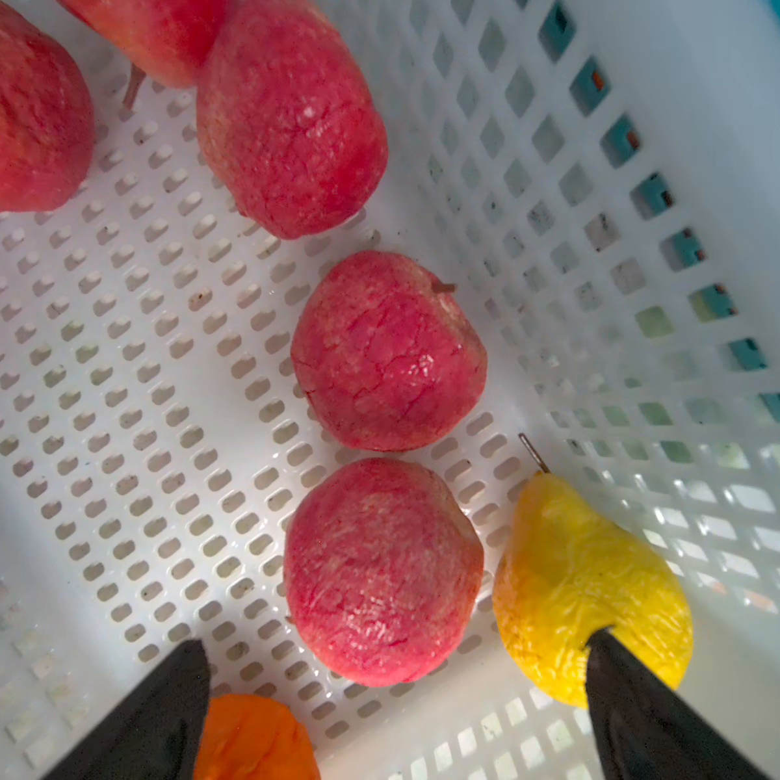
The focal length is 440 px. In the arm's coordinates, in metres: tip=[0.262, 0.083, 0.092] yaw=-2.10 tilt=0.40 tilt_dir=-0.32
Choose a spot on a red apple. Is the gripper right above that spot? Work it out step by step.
Red apple: at (381, 573)
Spot straight below the gripper: (389, 618)
Error right in the picture ~ -0.002 m
Error up in the picture ~ 0.010 m
Picture right, in the arm's axes = (cos(yaw), sin(yaw)) = (cos(-2.10), sin(-2.10)) = (-0.505, -0.863)
Picture up, in the arm's axes = (-sin(yaw), cos(yaw)) = (0.863, -0.505)
Move = error right * picture right + error up * picture up = -0.002 * (-0.505, -0.863) + 0.010 * (0.863, -0.505) = (0.010, -0.003) m
Target = tip + move = (0.262, 0.083) + (0.010, -0.003) = (0.272, 0.080) m
Distance to move = sqrt(0.010**2 + (-0.003)**2) = 0.010 m
Lined up (within 0.02 m)? 0.010 < 0.02, so yes
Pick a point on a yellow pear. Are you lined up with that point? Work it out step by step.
Yellow pear: at (585, 580)
Spot straight below the gripper: (389, 618)
Error right in the picture ~ 0.052 m
Error up in the picture ~ 0.005 m
Picture right, in the arm's axes = (cos(yaw), sin(yaw)) = (cos(-2.10), sin(-2.10)) = (-0.505, -0.863)
Picture up, in the arm's axes = (-sin(yaw), cos(yaw)) = (0.863, -0.505)
Move = error right * picture right + error up * picture up = 0.052 * (-0.505, -0.863) + 0.005 * (0.863, -0.505) = (-0.022, -0.047) m
Target = tip + move = (0.262, 0.083) + (-0.022, -0.047) = (0.240, 0.036) m
Distance to move = sqrt((-0.022)**2 + (-0.047)**2) = 0.052 m
Lined up (within 0.02 m)? 0.052 >= 0.02, so no
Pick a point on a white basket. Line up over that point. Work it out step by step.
White basket: at (667, 170)
Spot straight below the gripper: (389, 618)
Error right in the picture ~ 0.048 m
Error up in the picture ~ 0.088 m
Picture right, in the arm's axes = (cos(yaw), sin(yaw)) = (cos(-2.10), sin(-2.10)) = (-0.505, -0.863)
Picture up, in the arm's axes = (-sin(yaw), cos(yaw)) = (0.863, -0.505)
Move = error right * picture right + error up * picture up = 0.048 * (-0.505, -0.863) + 0.088 * (0.863, -0.505) = (0.052, -0.086) m
Target = tip + move = (0.262, 0.083) + (0.052, -0.086) = (0.314, -0.003) m
Distance to move = sqrt(0.052**2 + (-0.086)**2) = 0.100 m
Lined up to begin with (within 0.02 m)? 0.100 >= 0.02, so no
